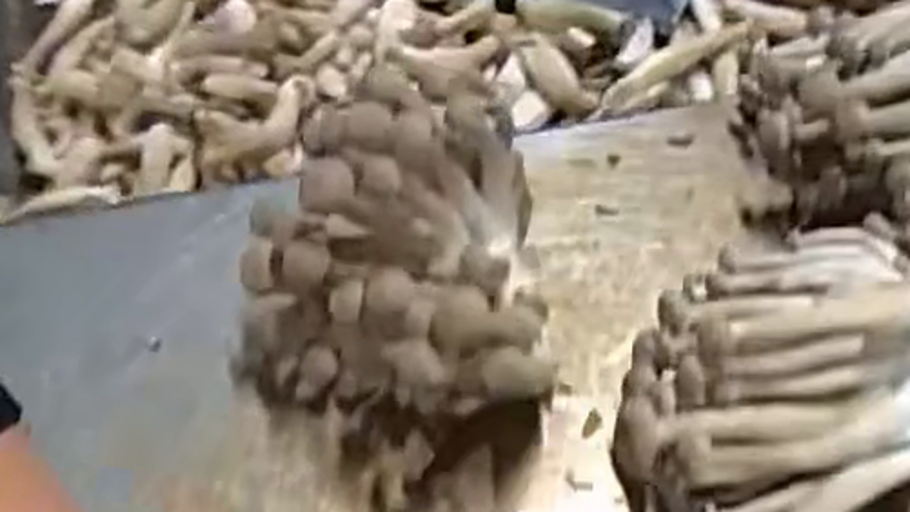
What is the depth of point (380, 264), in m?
0.52
